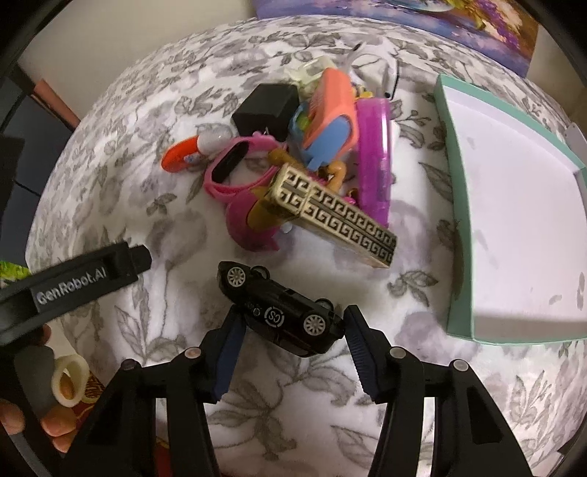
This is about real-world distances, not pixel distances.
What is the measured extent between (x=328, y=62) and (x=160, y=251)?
0.720 feet

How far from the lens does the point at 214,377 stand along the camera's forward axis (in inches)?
2.55

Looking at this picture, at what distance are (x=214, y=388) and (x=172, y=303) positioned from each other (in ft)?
0.356

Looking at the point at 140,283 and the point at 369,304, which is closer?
the point at 369,304

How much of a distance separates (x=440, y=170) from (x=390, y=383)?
0.513 ft

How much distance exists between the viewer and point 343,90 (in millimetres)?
106

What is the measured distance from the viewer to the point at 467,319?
0.089 m

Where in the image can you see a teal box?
(514, 220)

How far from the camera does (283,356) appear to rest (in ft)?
0.417

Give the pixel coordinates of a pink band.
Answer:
(235, 173)

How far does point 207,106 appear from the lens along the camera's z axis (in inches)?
7.87

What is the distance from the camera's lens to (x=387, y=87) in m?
0.137

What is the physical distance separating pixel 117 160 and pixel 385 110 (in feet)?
0.998

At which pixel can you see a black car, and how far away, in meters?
(283, 312), 0.102 meters

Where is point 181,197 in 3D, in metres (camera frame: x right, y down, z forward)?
(-0.094, -0.047, 0.171)

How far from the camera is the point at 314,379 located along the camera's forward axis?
12.0 centimetres

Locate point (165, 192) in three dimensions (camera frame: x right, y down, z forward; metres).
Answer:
(-0.115, -0.054, 0.176)

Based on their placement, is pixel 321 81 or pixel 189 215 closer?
pixel 321 81

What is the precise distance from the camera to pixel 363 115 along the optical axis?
10.4cm

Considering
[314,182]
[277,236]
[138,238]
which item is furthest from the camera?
[138,238]
